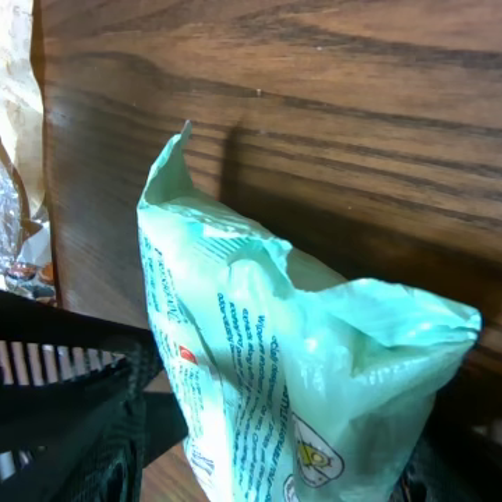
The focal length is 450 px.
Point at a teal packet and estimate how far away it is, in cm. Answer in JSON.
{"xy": [311, 357], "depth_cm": 7.3}
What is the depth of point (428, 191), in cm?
7.7
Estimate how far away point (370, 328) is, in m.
0.072
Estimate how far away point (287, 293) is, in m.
0.076
